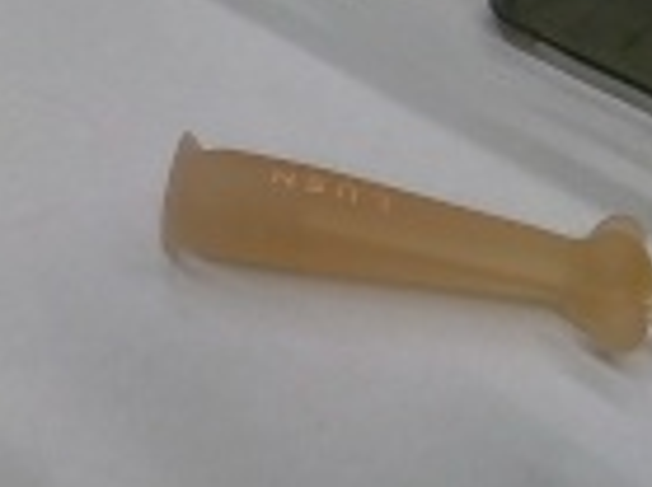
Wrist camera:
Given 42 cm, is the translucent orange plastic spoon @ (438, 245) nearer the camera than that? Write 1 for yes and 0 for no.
1
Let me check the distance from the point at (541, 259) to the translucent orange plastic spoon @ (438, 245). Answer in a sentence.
Going straight from the point at (541, 259) to the translucent orange plastic spoon @ (438, 245) covers 1.7 cm.
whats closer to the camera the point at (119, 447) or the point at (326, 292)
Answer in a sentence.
Measured from the camera, the closer of the point at (119, 447) and the point at (326, 292) is the point at (119, 447).
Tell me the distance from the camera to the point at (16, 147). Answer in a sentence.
By my estimate, the point at (16, 147) is 19.0 cm from the camera.
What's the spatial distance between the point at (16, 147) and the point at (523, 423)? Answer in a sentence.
distance from the point at (16, 147) to the point at (523, 423) is roughly 10.4 cm
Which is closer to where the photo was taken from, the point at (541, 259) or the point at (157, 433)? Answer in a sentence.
Of the two, the point at (541, 259) and the point at (157, 433), the one nearest the camera is the point at (157, 433).
